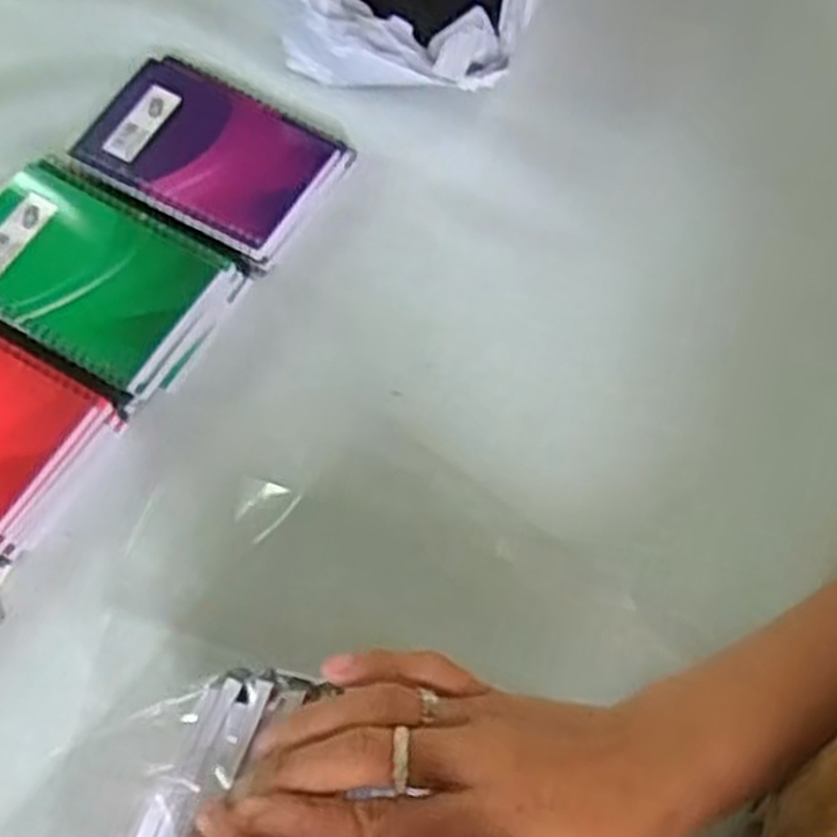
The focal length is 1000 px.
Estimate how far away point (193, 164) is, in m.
0.548
